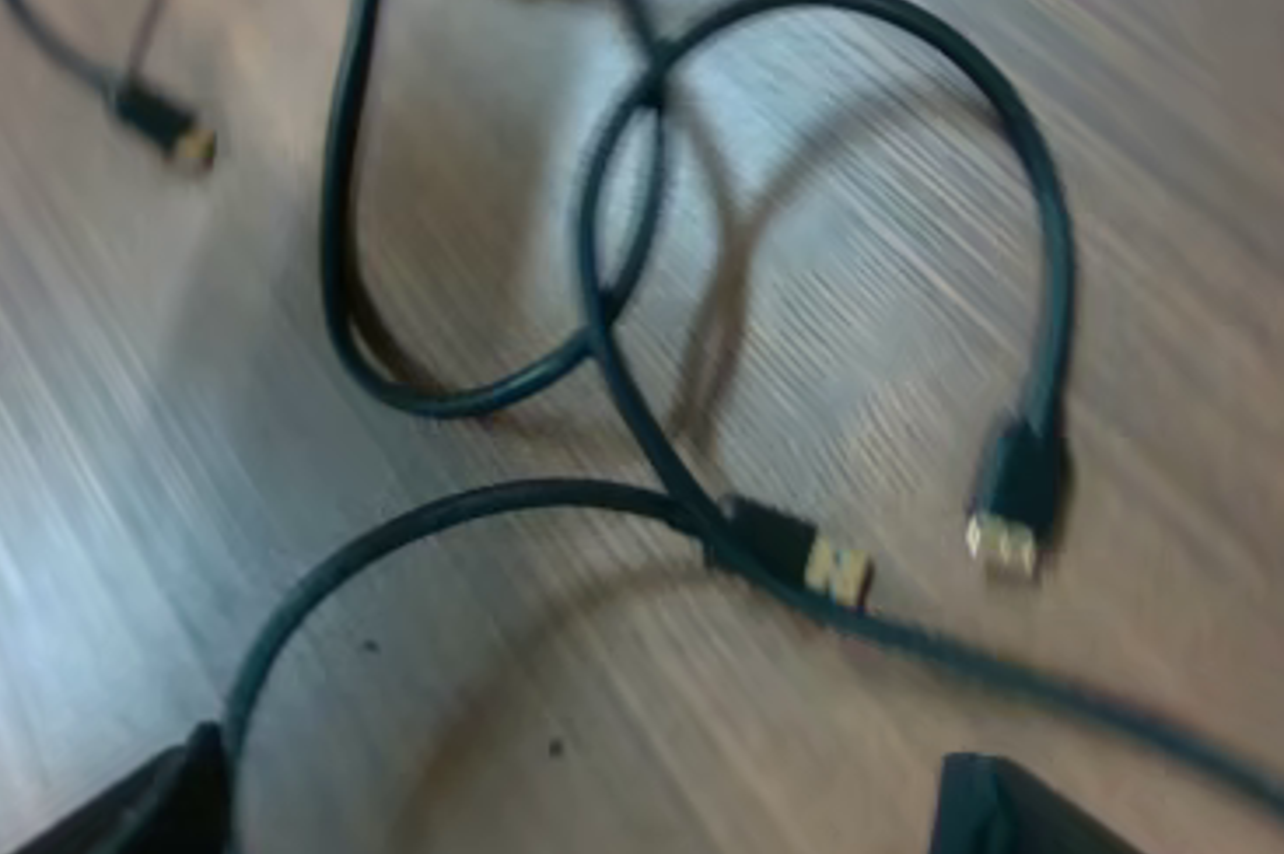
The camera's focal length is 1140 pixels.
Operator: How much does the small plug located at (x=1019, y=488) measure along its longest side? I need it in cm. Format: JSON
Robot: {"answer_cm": 2.9}
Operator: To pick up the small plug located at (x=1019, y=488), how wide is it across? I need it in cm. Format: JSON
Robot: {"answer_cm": 1.6}
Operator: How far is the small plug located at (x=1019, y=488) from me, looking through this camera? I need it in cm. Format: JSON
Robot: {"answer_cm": 21.8}
